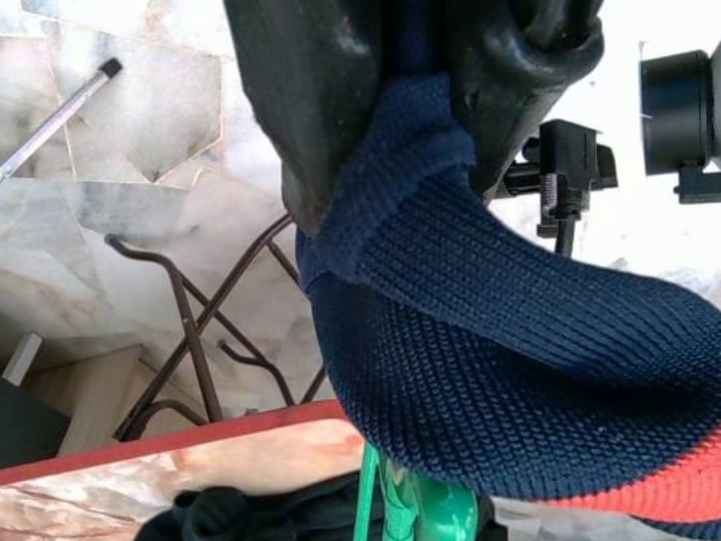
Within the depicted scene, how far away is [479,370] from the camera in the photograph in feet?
0.197

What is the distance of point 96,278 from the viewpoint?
1.281 meters

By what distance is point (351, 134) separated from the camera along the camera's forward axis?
64mm

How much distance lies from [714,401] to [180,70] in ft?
3.271

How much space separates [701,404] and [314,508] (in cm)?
54.9

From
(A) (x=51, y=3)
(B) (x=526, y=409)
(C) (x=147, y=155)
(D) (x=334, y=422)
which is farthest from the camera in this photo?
(C) (x=147, y=155)

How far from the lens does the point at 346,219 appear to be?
61 millimetres

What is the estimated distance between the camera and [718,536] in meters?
0.070

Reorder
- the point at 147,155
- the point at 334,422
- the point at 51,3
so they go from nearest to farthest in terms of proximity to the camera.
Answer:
the point at 334,422
the point at 51,3
the point at 147,155

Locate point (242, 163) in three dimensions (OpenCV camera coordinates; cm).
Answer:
(-23.4, -21.1, 105.3)

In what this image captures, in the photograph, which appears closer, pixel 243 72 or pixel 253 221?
pixel 243 72

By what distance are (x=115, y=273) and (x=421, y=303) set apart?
134.8 centimetres

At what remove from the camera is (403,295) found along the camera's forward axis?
2.41 inches

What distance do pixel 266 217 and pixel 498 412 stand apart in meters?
1.121

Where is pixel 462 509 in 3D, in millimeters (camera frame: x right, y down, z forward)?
(15, 34, 76)

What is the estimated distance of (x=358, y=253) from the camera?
0.203ft

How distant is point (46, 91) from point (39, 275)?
51.9 cm

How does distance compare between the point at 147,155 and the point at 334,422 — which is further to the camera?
the point at 147,155

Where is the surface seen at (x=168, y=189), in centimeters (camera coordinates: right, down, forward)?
(-39.5, -16.8, 109.2)

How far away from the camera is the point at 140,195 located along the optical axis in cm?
110.2

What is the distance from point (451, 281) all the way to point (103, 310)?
4.848 feet

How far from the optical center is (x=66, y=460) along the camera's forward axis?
1.771 feet

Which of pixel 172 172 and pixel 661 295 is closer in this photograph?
pixel 661 295
